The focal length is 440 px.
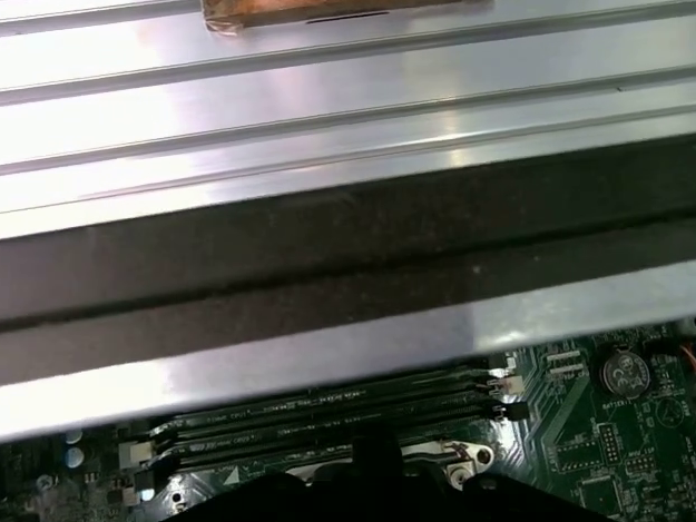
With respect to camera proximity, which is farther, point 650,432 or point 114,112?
point 114,112

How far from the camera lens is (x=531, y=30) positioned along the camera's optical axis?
0.241 meters

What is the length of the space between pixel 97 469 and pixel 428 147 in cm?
21.0

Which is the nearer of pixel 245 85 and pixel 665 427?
pixel 665 427

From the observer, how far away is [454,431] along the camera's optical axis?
7.14 inches

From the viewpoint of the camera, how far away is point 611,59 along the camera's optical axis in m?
0.239

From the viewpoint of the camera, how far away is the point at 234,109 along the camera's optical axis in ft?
0.753

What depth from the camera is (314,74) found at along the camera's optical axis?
0.767 ft

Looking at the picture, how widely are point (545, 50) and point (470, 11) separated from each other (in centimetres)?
4.6

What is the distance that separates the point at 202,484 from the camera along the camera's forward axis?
17.6cm

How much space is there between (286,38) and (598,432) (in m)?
0.243

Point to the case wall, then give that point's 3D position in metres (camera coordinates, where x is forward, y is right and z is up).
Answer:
(326,274), at (0.042, -0.002, -0.001)

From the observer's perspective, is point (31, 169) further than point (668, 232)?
Yes

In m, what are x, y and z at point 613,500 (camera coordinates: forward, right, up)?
(0.180, 0.111, -0.100)

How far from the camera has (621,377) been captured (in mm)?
184

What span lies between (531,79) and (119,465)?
268 mm

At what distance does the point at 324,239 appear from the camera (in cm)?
4.2

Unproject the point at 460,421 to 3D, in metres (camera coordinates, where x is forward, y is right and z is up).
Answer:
(0.182, 0.047, -0.067)
